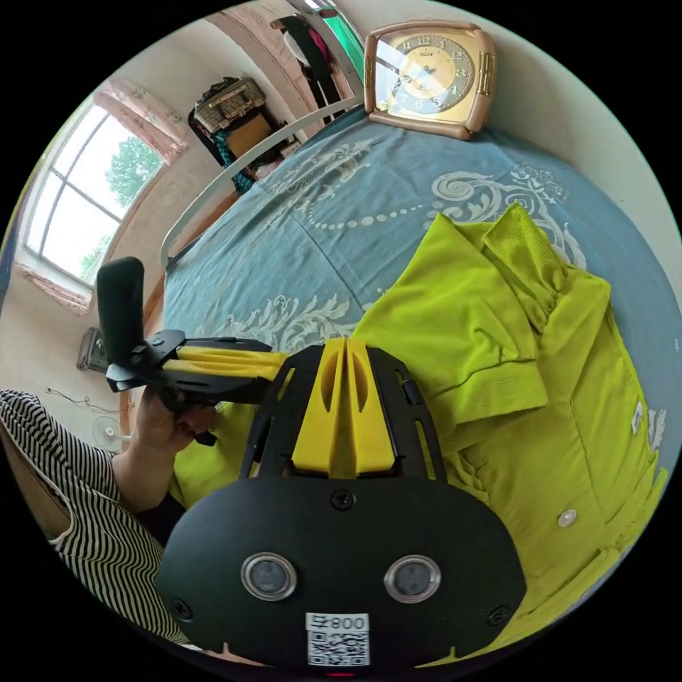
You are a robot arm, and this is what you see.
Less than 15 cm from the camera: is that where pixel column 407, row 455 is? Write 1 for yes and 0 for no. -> 1
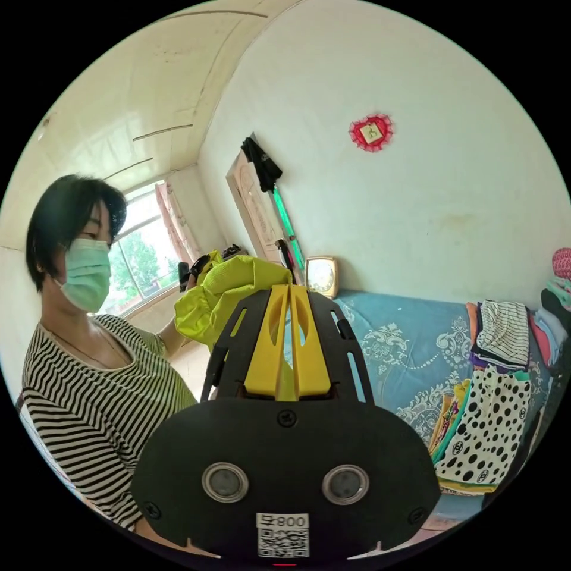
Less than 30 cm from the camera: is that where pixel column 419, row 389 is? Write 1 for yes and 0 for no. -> 0
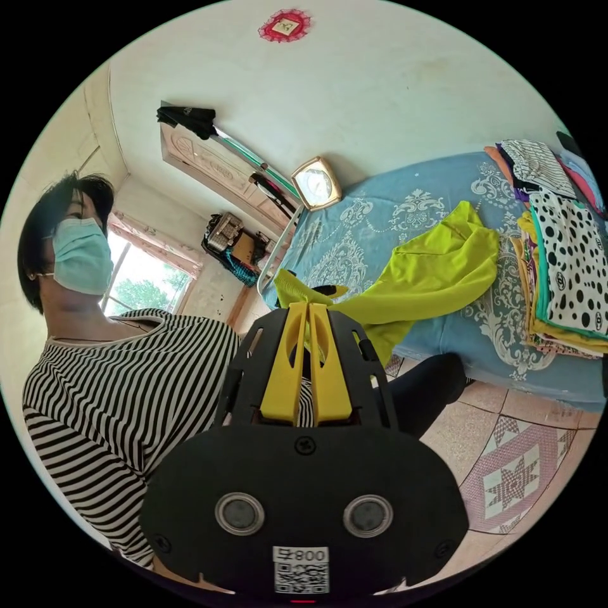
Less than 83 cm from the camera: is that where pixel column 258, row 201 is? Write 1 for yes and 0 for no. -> 0
